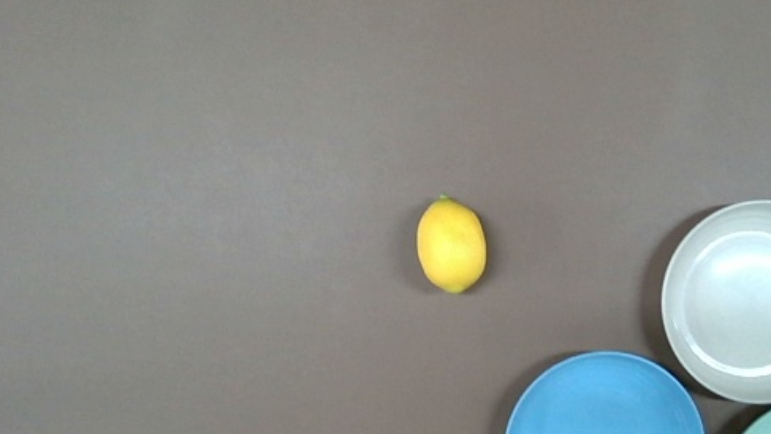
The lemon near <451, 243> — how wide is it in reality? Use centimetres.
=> 6.4 centimetres.
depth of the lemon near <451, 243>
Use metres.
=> 0.553 metres.
